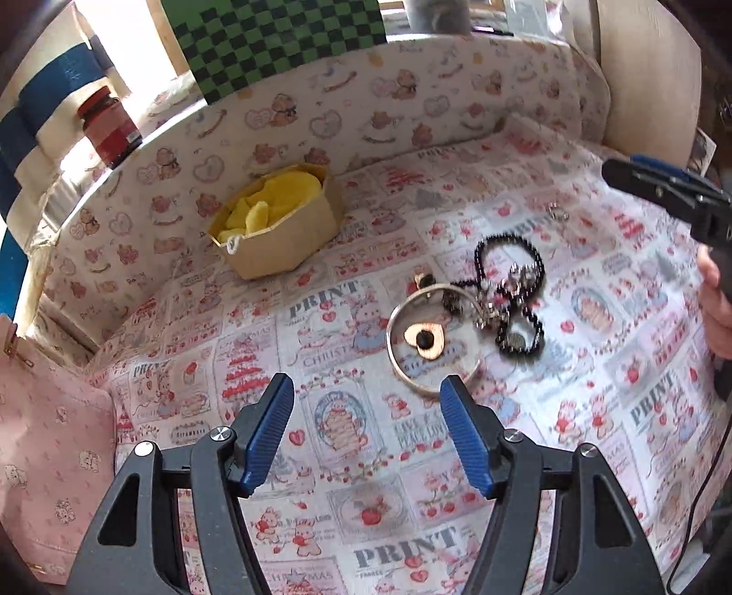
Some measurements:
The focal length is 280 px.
[request] Where in the image do you see any printed pink-and-white cartoon cloth, and how far from the camera (in m)? (Use "NOT_FOUND" if it's out of view.)
[reply] (348, 440), 0.137 m
